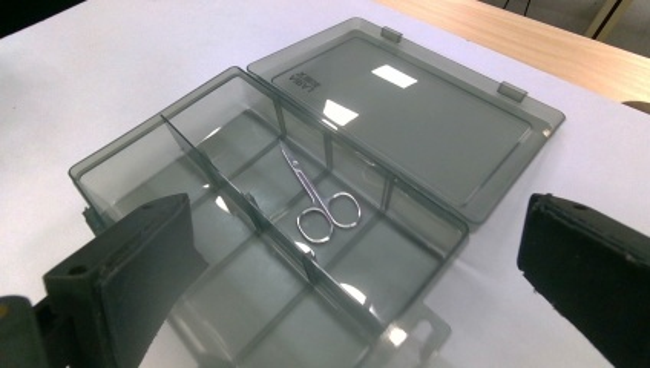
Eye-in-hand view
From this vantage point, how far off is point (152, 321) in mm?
around 71mm
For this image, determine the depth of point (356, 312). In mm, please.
around 168mm
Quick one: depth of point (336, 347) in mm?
around 173mm
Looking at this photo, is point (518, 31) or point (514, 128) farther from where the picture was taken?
point (518, 31)
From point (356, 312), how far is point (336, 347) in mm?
around 23mm
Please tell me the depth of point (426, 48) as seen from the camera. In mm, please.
around 296mm
